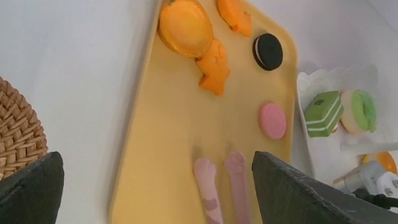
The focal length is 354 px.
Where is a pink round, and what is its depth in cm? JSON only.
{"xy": [272, 119], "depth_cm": 43.3}
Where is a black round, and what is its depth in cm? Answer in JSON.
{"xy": [267, 50], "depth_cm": 44.1}
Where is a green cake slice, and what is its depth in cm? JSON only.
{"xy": [323, 112], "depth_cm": 45.9}
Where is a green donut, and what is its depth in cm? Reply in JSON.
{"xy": [357, 110], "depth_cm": 51.2}
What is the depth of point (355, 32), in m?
0.612
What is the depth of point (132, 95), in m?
0.332
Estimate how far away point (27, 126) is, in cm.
18.0
